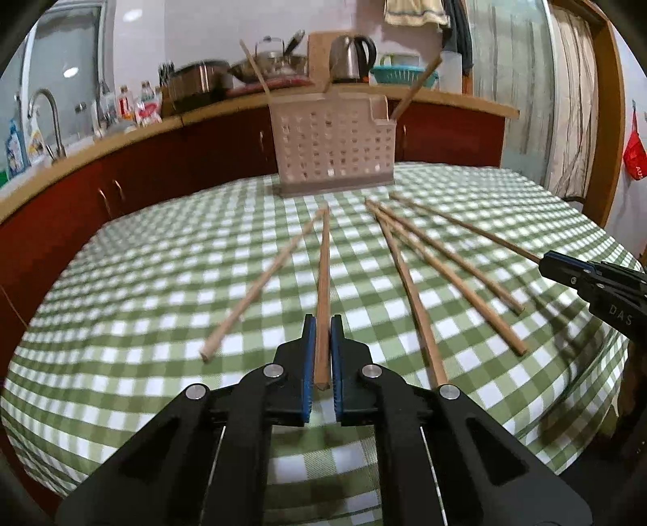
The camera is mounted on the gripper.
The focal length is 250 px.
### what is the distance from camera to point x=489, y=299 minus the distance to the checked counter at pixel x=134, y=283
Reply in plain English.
Just about -4.7 centimeters.

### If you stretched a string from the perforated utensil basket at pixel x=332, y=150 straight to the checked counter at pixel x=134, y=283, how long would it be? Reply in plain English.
They're about 30.5 centimeters apart.

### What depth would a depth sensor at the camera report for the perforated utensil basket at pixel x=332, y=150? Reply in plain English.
It's about 32.7 centimeters away.

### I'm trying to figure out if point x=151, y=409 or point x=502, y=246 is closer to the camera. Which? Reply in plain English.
Point x=151, y=409 is in front.

